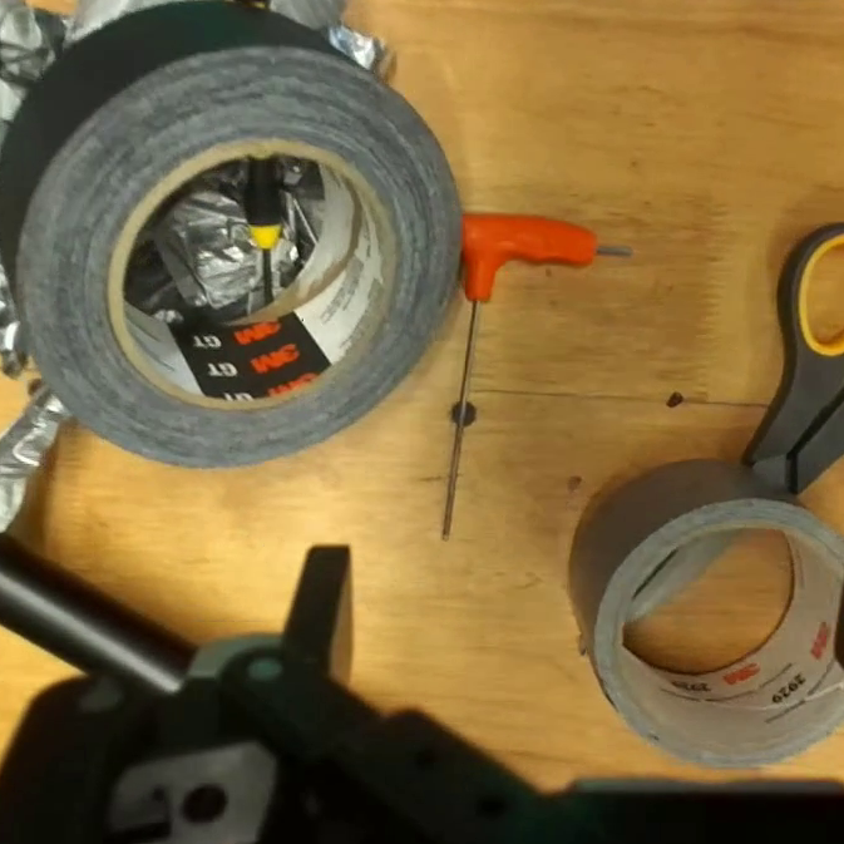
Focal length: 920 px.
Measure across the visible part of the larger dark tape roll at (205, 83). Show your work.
Actual span ~ 12.1 cm
Edges: (16, 294), (445, 160)
Span in the image = sqrt((445 - 16)**2 + (294 - 160)**2) = 449 px
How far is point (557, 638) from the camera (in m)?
0.356
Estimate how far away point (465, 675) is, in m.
0.360
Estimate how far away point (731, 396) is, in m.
0.338
